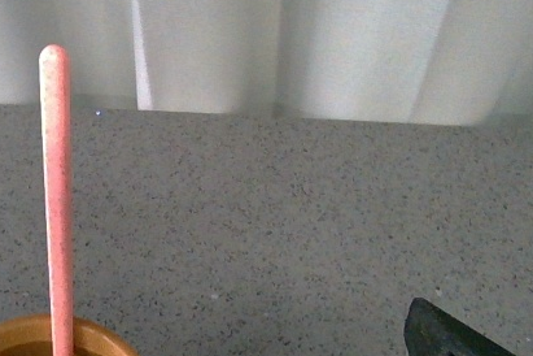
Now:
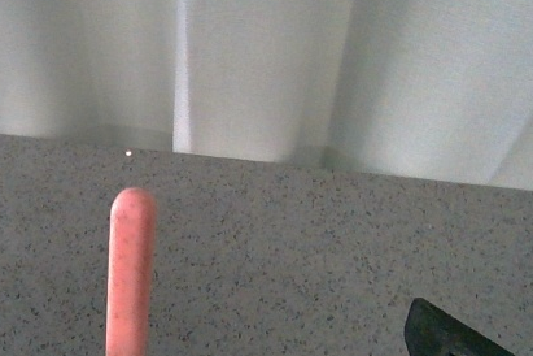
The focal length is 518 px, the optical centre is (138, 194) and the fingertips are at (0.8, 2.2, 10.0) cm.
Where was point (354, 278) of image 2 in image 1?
[290, 201]
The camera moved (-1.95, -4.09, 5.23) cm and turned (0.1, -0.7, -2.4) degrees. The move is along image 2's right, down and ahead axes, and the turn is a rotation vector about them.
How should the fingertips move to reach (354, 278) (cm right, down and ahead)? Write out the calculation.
Match in image 1: (290, 201)
Lens distortion: small
Corrected for the turn = (290, 201) rotated by (-0.1, 0.7, 2.4) degrees = (296, 208)
Parallax in y = 208 − 278 = -70 px
Pixels from centre = 208 − 194 = 14 px
Depth = (focal length × move down − pixels from centre × move ahead) ÷ parallax = (518 × (-4.09) − 14 × 5.23) ÷ (-70) = (-2118.62 − 73.22) ÷ (-70) = -2191.84 ÷ (-70) = 31.3 cm
Right of the camera ≈ 13.2 cm
Down from the camera ≈ 5.1 cm
Offset = (right, down, depth) − fingertips = (13.2, 5.1, 31.3) − (0.8, 2.2, 10.0) = (12.4, 2.9, 21.3) cm
Is that point where the fingertips would close? no
